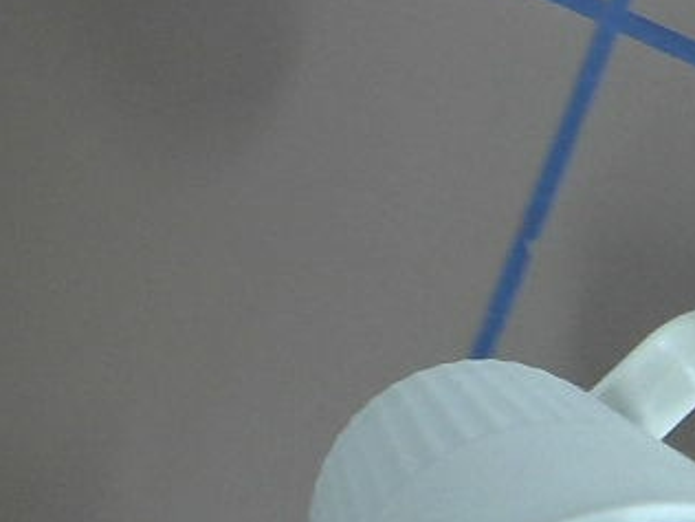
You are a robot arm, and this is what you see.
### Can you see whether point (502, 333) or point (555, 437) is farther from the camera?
Between point (502, 333) and point (555, 437), the one lying at greater depth is point (502, 333).

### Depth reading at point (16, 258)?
Measured from the camera, point (16, 258) is 40.5 centimetres away.

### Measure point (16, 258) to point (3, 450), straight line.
The real-world distance between point (16, 258) and point (3, 450) is approximately 7.8 centimetres.

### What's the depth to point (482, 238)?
The picture puts point (482, 238) at a depth of 43.8 centimetres.

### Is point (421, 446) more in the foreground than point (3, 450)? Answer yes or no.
Yes

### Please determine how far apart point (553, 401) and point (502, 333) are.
The estimated distance from point (502, 333) to point (553, 401) is 26.7 centimetres.

